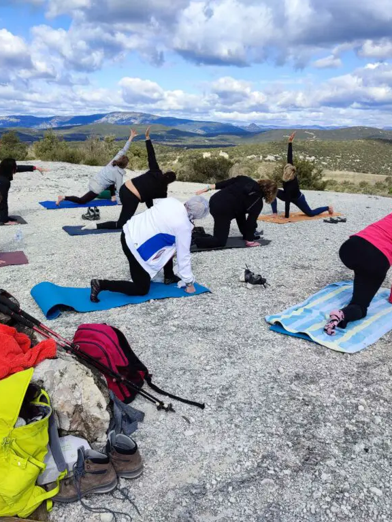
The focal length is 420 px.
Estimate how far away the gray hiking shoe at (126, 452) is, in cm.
268.8
